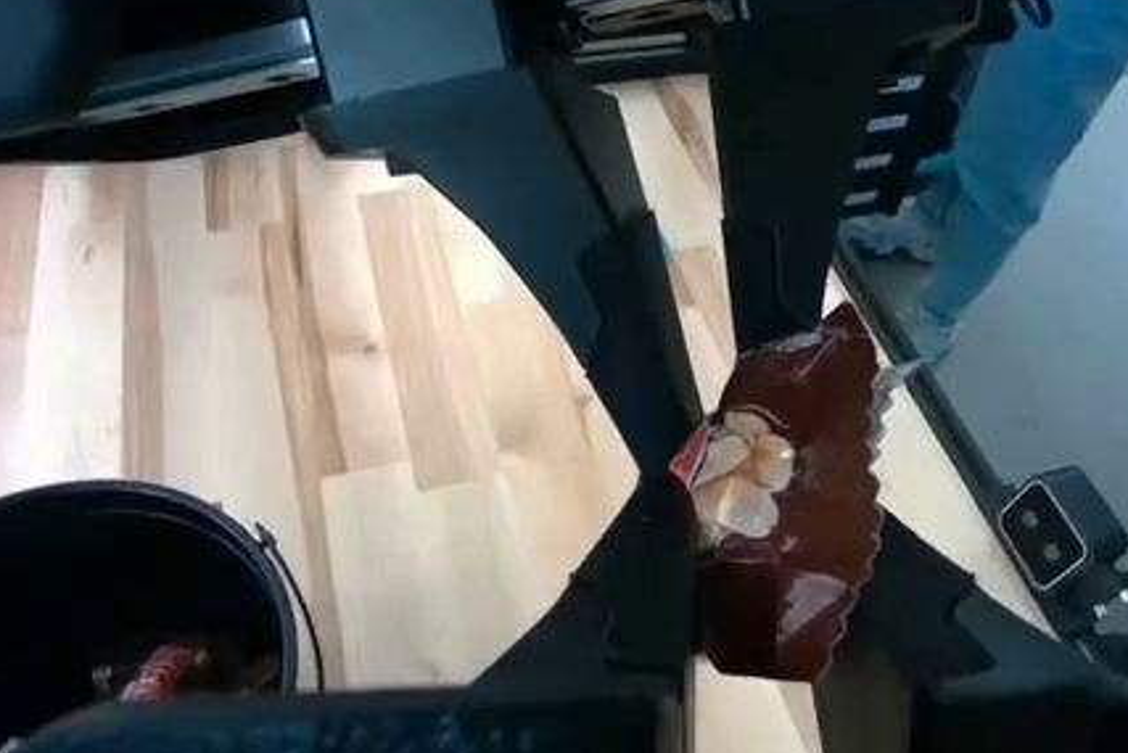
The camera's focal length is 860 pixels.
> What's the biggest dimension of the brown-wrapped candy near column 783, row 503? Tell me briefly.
Roughly 3.6 cm.
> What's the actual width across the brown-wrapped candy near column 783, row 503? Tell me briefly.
Close to 2.3 cm.
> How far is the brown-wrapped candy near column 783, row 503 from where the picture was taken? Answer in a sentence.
It's 8.7 cm away.
